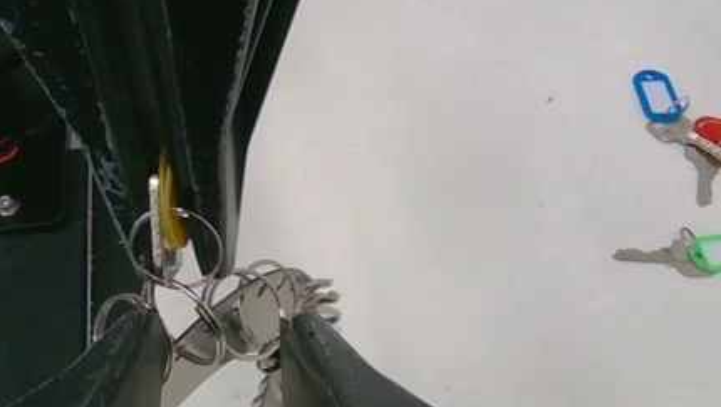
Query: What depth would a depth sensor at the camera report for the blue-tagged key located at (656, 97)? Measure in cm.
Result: 51.4
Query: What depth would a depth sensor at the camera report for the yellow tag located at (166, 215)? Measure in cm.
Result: 13.6
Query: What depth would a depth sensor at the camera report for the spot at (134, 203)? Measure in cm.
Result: 13.5
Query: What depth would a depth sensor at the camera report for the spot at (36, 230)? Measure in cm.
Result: 41.2
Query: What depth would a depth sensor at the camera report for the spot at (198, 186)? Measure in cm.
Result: 13.4
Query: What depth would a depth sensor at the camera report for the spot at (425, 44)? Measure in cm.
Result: 53.5
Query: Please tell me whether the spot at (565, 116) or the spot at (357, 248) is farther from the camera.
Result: spot at (565, 116)
